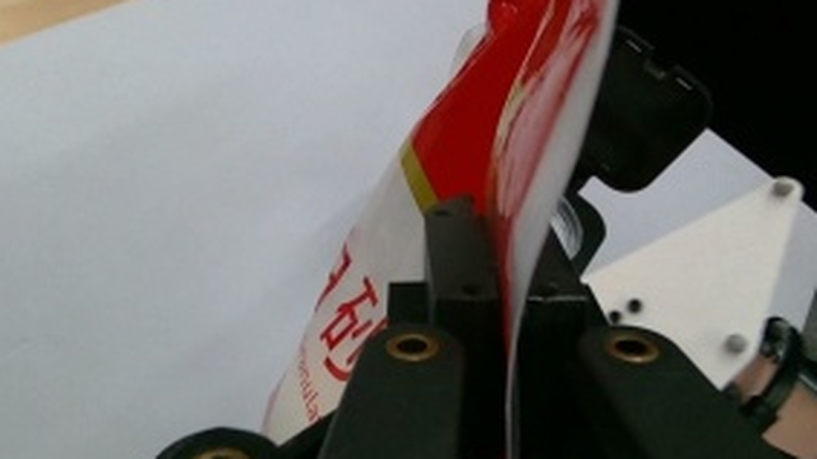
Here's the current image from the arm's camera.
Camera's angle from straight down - 39°
